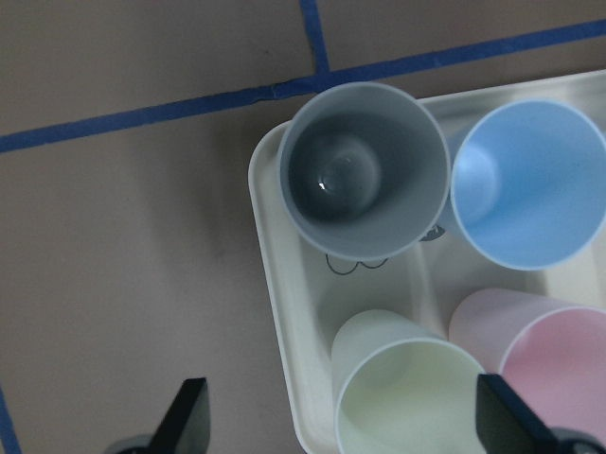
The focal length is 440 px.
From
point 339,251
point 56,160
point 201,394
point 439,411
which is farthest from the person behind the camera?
point 56,160

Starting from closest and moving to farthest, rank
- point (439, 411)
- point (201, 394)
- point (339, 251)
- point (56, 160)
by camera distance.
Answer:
point (201, 394), point (339, 251), point (439, 411), point (56, 160)

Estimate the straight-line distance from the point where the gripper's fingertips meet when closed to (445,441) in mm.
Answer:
93

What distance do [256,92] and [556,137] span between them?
163 mm

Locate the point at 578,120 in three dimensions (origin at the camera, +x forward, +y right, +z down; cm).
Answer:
(19.3, 12.0, -4.8)

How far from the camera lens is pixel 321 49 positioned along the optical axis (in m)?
0.263

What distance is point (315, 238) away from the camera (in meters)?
0.195

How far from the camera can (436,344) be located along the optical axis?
21.7 centimetres

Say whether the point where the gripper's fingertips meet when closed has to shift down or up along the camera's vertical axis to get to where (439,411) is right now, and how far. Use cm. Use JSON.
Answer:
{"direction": "down", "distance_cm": 3.7}

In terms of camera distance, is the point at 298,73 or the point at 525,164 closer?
the point at 525,164

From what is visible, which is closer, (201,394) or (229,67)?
(201,394)

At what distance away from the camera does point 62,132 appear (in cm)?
25.6

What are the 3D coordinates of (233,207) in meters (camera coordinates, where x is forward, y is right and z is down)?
(0.269, -0.044, -0.013)

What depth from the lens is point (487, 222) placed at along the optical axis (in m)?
0.259

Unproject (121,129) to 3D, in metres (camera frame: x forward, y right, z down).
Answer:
(0.258, -0.108, -0.059)

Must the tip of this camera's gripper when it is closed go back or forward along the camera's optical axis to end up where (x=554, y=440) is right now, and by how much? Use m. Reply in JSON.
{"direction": "back", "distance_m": 0.050}

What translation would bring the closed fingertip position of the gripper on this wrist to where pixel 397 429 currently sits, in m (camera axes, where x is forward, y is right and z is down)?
(0.071, 0.036, 0.049)

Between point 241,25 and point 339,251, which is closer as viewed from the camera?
point 339,251

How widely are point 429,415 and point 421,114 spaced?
0.153 meters

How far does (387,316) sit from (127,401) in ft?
0.556

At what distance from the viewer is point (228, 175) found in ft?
0.874

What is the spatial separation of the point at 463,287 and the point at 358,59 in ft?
0.516

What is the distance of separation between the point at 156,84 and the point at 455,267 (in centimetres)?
21.5

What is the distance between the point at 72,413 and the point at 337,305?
0.177m

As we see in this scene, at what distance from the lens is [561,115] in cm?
19.5

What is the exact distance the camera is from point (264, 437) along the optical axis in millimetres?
282

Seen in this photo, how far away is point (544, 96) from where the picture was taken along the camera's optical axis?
0.902 feet
